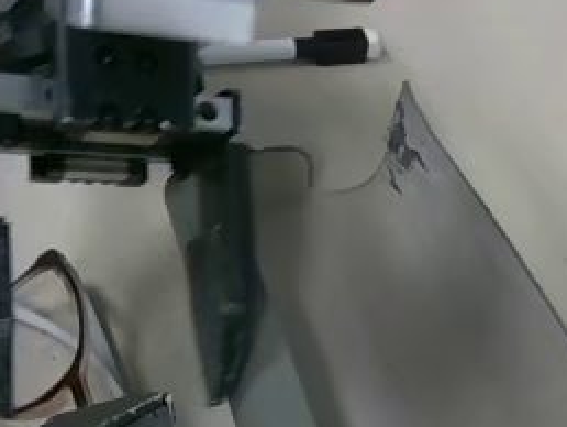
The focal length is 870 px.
Tell me the distance from the camera to the point at (427, 340). No need to be exact. Answer in a sentence.
Answer: The point at (427, 340) appears at a camera distance of 29 centimeters.
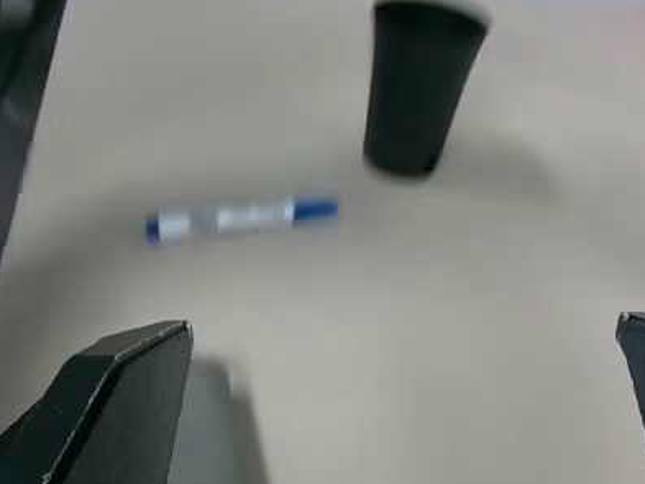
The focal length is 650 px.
Tell me the distance from the camera to the point at (141, 340). No need to be exact. Answer in a sentence.
Answer: The point at (141, 340) appears at a camera distance of 9 centimeters.
